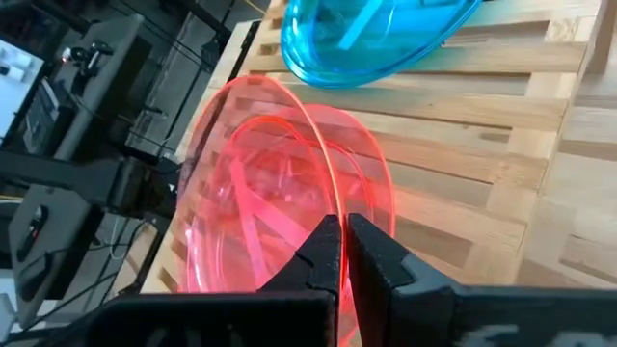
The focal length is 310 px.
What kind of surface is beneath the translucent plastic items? A slatted wooden surface
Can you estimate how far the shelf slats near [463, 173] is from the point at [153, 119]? 333.9 cm
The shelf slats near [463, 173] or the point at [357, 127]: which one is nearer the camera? the shelf slats near [463, 173]
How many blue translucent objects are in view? One
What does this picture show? A black gripper is at the rim of a translucent red plastic item on slatted wood, with a blue translucent item nearby and dark equipment to the left.
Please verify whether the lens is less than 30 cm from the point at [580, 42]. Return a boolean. true
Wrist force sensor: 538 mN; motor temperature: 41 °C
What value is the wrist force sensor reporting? The wrist force sensor is reporting 538 mN.
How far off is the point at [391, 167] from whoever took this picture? 16.7 cm
